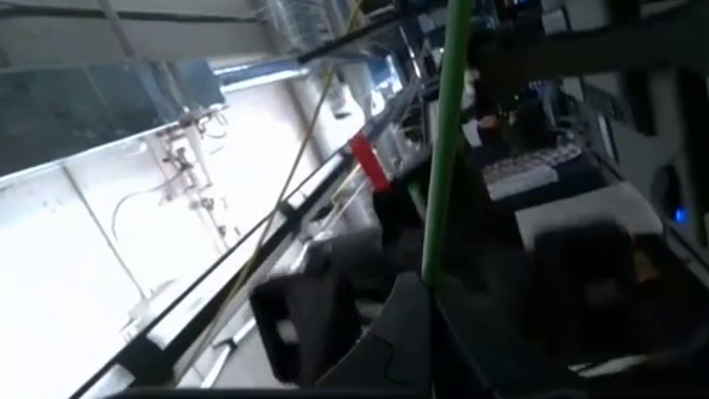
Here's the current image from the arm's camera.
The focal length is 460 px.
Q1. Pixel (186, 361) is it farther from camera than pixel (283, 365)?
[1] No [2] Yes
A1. 2

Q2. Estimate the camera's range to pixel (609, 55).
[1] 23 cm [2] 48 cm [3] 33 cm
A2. 2

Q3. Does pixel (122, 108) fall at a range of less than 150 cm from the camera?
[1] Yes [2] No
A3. 2

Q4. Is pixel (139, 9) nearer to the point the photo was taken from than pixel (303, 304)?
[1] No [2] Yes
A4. 1

